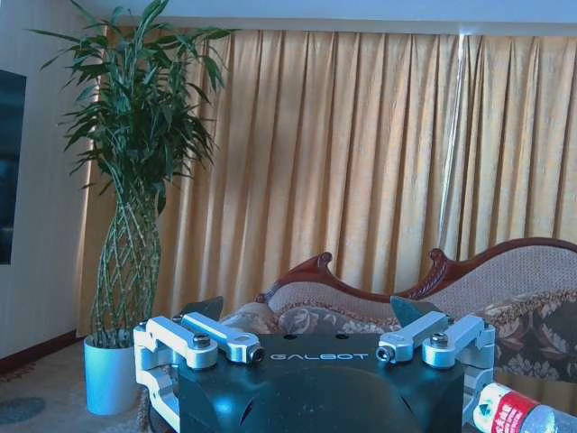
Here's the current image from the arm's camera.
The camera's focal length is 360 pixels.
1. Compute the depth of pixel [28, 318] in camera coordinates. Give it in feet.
7.2
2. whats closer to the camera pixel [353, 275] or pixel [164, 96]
pixel [164, 96]
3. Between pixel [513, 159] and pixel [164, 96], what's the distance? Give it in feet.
7.0
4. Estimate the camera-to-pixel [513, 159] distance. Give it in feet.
7.4
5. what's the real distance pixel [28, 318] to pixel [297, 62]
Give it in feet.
7.9
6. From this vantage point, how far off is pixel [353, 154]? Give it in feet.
7.8
